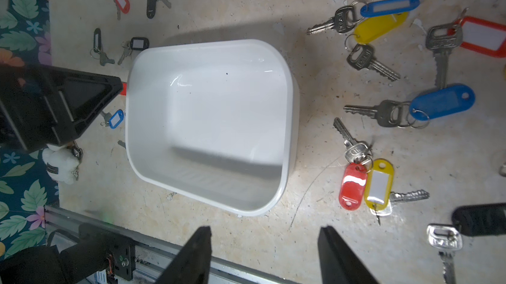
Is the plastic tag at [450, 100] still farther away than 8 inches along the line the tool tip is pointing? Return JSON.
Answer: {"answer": false}
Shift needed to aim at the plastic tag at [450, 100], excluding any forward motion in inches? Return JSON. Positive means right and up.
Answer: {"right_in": 6.6, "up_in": 1.0}
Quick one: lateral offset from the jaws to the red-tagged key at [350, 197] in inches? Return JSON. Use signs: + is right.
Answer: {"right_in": 3.9}
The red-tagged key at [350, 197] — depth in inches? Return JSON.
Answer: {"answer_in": 8.4}
